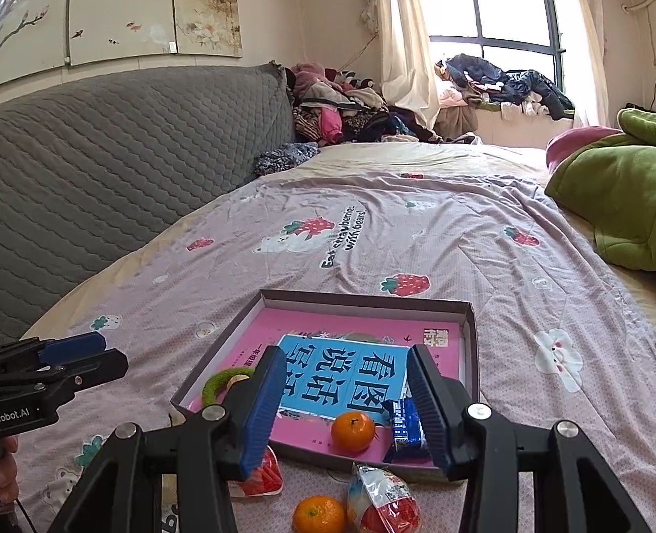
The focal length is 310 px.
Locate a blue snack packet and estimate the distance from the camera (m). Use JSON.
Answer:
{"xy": [406, 430], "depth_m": 0.226}

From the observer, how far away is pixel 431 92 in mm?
2090

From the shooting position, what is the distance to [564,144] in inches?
23.18

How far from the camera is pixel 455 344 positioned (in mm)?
335

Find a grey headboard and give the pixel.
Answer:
(75,162)

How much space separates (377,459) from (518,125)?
112.97 inches

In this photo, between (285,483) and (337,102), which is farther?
(337,102)

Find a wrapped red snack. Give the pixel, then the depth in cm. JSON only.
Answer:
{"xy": [385, 505], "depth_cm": 15.6}

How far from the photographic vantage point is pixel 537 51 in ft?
6.85

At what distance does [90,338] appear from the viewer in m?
0.18

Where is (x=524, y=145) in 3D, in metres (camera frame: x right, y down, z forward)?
(1.723, -1.091, 2.189)

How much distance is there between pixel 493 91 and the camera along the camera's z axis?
2.15m

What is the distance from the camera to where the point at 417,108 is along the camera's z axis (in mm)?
2067

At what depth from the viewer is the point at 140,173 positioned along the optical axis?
820 millimetres

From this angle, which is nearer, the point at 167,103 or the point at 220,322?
the point at 220,322

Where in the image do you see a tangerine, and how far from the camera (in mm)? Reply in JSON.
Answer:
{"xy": [353, 430], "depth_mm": 235}

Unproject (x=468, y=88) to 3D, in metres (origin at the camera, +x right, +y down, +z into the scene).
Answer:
(1.214, -1.594, 2.214)

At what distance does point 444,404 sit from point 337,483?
20.2 cm

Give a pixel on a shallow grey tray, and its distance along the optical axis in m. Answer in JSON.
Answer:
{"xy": [367, 300], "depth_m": 0.407}

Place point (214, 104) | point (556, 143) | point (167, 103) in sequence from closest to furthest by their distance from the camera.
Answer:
point (556, 143) < point (167, 103) < point (214, 104)

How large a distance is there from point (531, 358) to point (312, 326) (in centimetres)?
28.4

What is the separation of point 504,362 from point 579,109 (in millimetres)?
2976
